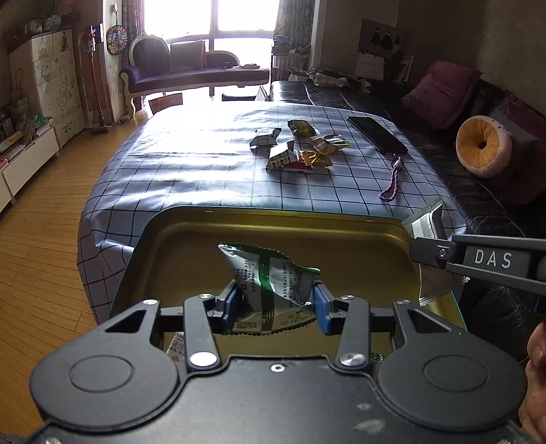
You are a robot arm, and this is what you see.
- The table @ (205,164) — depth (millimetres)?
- Around 406 mm.
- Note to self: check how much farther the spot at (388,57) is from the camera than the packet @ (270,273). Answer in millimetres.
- Around 1884 mm.
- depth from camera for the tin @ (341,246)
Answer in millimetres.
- Around 288 mm.
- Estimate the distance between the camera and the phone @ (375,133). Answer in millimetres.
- Around 525 mm.
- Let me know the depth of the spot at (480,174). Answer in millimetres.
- Around 924 mm.
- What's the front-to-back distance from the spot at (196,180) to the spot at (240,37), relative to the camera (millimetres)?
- Around 2085 mm.
